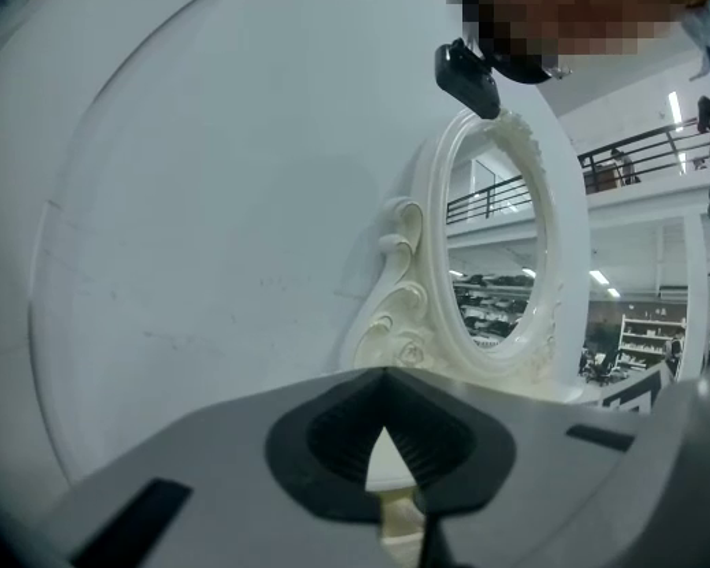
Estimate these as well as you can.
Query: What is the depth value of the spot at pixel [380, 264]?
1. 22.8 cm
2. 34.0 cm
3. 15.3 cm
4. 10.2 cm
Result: 2.
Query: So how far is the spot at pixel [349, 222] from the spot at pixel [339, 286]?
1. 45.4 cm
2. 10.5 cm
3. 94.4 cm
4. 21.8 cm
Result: 2.
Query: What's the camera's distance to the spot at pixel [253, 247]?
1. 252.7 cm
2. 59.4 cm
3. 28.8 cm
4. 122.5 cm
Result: 3.
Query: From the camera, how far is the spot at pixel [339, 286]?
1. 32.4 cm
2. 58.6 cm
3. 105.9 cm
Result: 1.
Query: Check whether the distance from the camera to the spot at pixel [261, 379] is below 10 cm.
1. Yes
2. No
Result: 2.
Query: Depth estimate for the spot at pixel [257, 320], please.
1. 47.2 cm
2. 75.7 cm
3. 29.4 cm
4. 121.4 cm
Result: 3.
